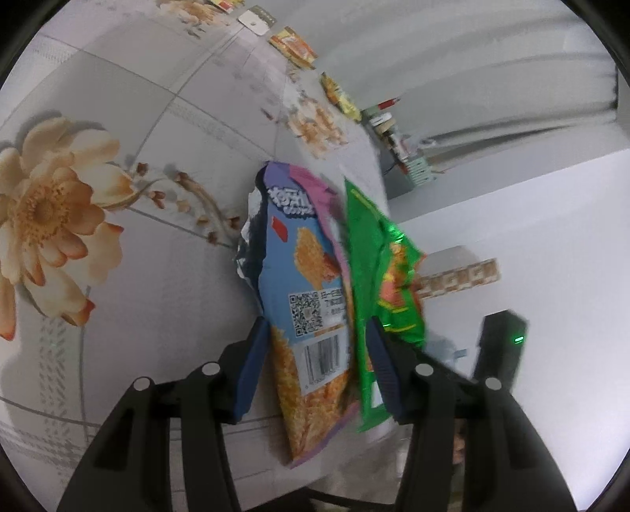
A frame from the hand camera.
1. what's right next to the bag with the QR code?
a shiny green packet
2. closer one? the point at (203, 356) / the blue chip bag seen at (307, 315)
Answer in a sentence.
For the point at (203, 356) versus the blue chip bag seen at (307, 315), closer to the camera is the point at (203, 356).
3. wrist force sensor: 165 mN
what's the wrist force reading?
165 mN
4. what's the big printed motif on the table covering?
peach and cream flowers
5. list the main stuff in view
Two large snack-style packets, some smaller packets, a patterned tablecloth, a pale curtain or cloth and black gripper fingers.
